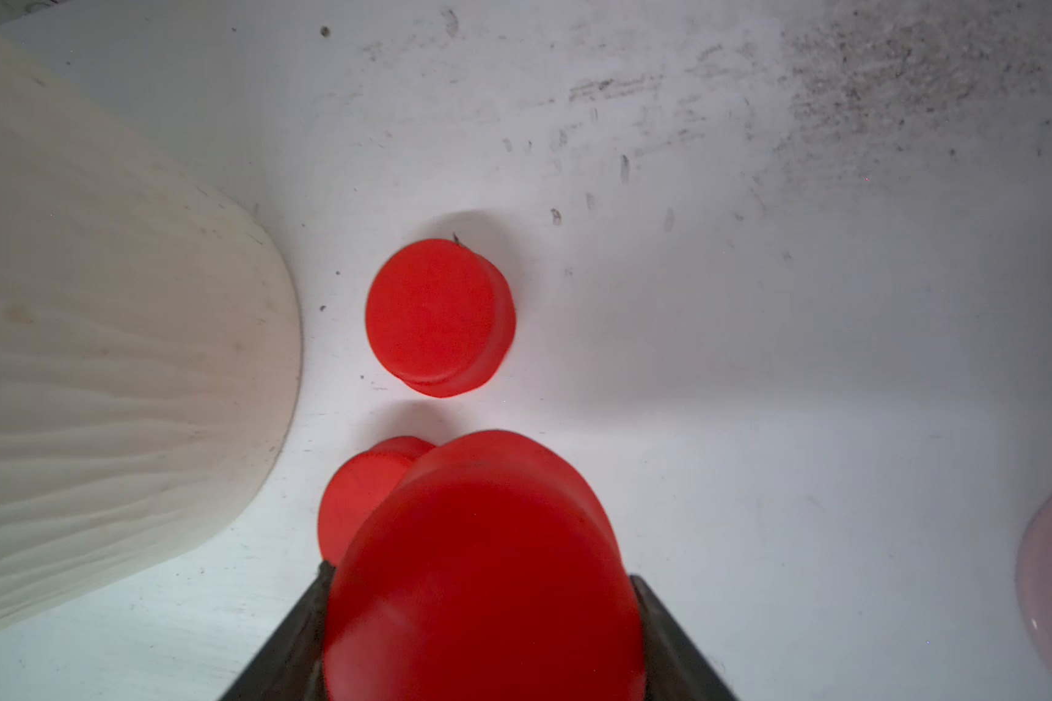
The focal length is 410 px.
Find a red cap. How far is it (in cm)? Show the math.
Position in the image: (441, 319)
Edge pixels: (374, 280), (503, 355)
Size in pixels = sqrt((503 - 374)^2 + (355 - 280)^2) = 149 px
True size ≈ 6.9 cm
Depth = focal length * true size / size in pixels = 410 * 6.9 / 149 = 19.0 cm
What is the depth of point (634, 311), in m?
0.19
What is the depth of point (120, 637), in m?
0.24
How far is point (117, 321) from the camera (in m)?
0.14
